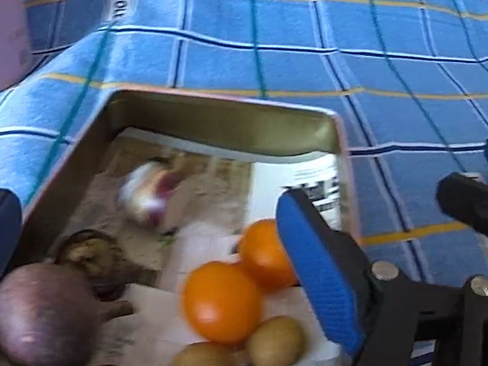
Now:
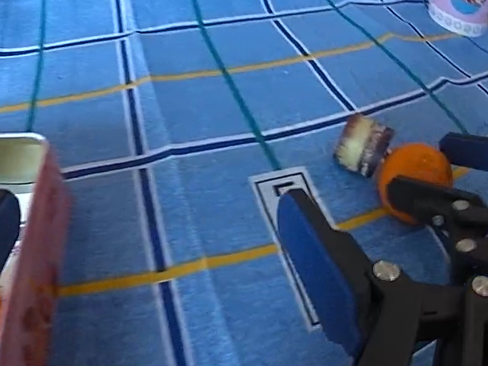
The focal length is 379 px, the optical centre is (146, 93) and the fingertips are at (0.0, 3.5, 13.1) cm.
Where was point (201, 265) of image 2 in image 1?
[432, 230]
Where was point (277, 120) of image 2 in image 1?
[456, 138]
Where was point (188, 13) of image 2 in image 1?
[375, 43]
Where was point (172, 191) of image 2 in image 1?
[401, 176]
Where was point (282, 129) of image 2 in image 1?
[461, 145]
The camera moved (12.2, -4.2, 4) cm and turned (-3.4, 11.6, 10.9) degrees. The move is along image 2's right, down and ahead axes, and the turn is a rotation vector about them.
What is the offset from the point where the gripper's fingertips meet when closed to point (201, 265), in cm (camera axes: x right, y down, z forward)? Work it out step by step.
Match in image 1: (432, 230)
Lens distortion: too large to triangulate
Estimated depth ~ 17.0 cm
Right of the camera ~ 2.7 cm
Down from the camera ~ 8.4 cm
Offset = (right, down, depth) - fingertips = (2.7, 8.4, 17.0) - (0.0, 3.5, 13.1) = (2.7, 4.9, 3.9) cm
Would closing now pinch that exact spot? no
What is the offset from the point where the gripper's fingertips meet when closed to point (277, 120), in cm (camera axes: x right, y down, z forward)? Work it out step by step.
Match in image 1: (456, 138)
Lens distortion: too large to triangulate
Estimated depth ~ 24.9 cm
Right of the camera ~ 9.0 cm
Down from the camera ~ 1.9 cm
Offset = (right, down, depth) - fingertips = (9.0, 1.9, 24.9) - (0.0, 3.5, 13.1) = (9.0, -1.6, 11.8) cm
Would closing now pinch that exact spot? no
